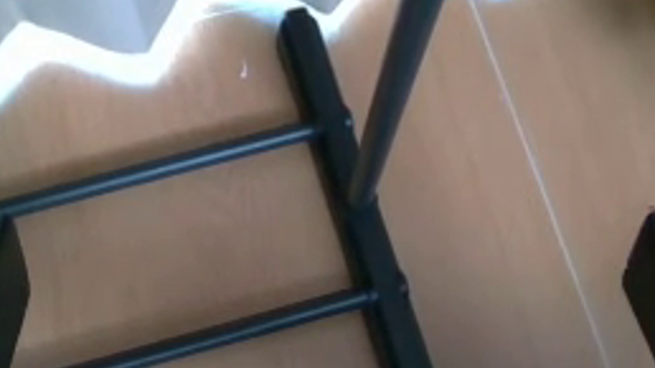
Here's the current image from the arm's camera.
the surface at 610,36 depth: 869 millimeters
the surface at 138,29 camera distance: 751 millimeters
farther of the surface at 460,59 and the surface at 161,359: The surface at 460,59
